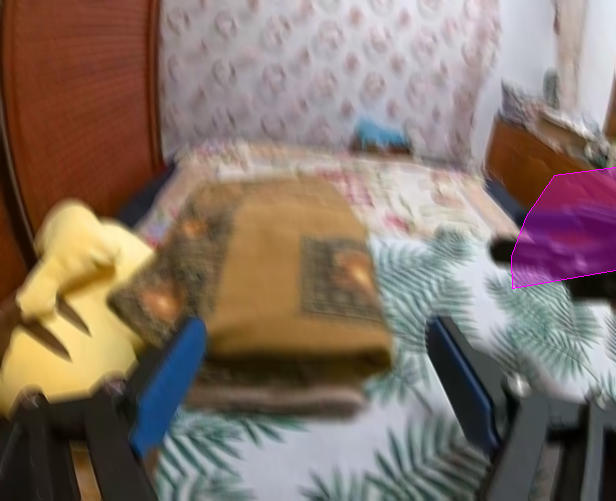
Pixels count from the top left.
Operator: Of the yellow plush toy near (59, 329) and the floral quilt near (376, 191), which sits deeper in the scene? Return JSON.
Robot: {"result": "floral quilt"}
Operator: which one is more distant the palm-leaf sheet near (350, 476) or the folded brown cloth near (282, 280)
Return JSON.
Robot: {"result": "folded brown cloth"}
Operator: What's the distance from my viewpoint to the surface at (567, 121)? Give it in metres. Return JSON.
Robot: {"result_m": 1.393}
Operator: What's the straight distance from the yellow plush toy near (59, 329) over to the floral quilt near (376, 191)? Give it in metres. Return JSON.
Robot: {"result_m": 1.082}
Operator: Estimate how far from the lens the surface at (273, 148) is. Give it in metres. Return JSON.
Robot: {"result_m": 1.405}
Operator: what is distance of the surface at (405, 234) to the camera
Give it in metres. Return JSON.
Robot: {"result_m": 0.937}
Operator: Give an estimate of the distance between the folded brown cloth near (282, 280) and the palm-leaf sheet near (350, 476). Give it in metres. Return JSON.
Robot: {"result_m": 0.139}
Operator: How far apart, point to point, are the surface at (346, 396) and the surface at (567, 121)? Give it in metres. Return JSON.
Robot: {"result_m": 2.146}
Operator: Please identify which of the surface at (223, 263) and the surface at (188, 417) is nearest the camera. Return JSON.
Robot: {"result": "surface at (188, 417)"}
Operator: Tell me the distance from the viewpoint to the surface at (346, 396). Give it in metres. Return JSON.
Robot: {"result_m": 0.192}
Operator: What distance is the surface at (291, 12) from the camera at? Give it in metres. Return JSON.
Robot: {"result_m": 1.589}
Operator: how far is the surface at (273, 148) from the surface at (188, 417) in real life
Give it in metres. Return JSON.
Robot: {"result_m": 1.345}
